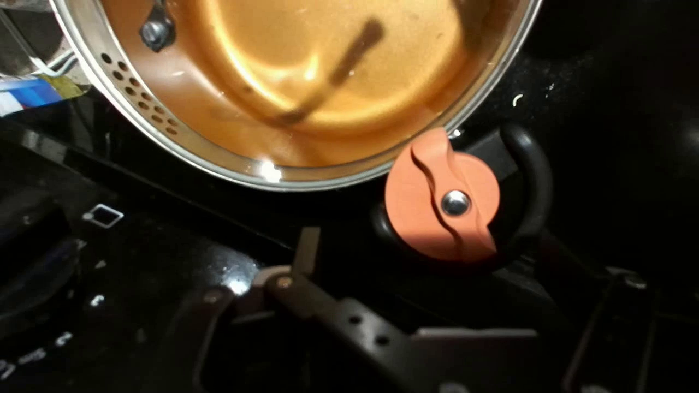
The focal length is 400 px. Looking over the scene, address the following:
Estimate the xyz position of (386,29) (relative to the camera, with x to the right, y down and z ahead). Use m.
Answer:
(0.025, -0.123, 0.295)

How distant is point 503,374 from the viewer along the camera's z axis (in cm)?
8.4

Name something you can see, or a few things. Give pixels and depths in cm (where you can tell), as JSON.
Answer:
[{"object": "glass lid", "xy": [306, 183]}, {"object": "orange-pink seal", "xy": [417, 216], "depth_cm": 18.4}, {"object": "black loop handle", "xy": [538, 180], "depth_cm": 17.4}]

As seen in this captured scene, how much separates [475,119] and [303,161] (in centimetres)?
15.0

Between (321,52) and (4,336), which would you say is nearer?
(4,336)

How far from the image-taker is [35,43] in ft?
1.316

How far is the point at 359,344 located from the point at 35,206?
13.5 centimetres

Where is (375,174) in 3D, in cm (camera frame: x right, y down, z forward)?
(1.1, -1.1, 19.3)

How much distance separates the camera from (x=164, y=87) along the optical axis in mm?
232

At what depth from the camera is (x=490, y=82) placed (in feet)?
0.570

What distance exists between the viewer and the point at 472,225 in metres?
0.175

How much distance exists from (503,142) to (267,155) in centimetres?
13.9

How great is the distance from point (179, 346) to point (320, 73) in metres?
0.260

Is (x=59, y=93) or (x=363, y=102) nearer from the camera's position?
(x=363, y=102)

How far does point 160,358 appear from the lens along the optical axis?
8.6 cm

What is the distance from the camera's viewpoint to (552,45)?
0.292 metres

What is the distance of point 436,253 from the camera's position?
185 mm

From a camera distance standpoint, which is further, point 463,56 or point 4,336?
point 463,56
